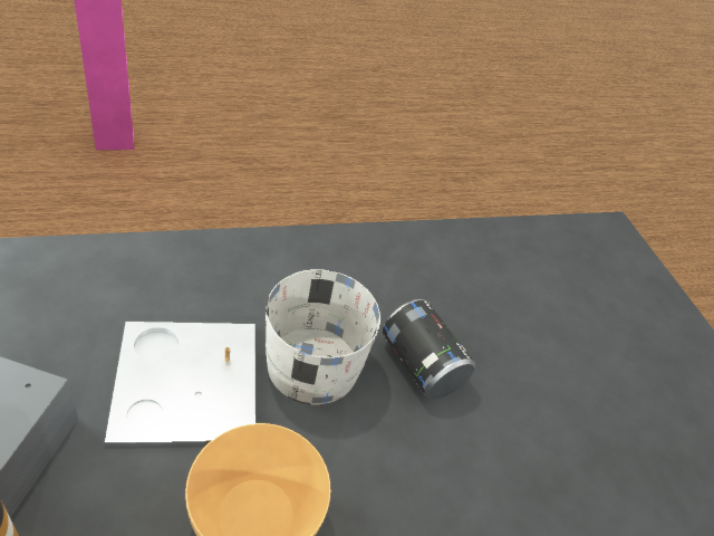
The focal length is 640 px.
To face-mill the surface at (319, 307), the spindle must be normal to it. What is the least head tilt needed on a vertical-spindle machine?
85°.
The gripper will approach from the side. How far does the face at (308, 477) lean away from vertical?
28°.
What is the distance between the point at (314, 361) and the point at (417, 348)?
14.8 centimetres.
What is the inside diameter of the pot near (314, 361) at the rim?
13.1 centimetres.
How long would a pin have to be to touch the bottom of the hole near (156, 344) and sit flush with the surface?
0.8 centimetres.
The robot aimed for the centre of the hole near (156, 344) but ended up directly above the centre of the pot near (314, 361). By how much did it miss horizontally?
19.5 centimetres.
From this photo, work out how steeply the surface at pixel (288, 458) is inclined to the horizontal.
61°.
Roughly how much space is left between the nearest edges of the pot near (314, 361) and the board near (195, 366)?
1.4 centimetres.
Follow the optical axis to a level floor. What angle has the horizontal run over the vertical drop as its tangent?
45°.
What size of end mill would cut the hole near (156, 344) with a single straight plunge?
5.2 centimetres.
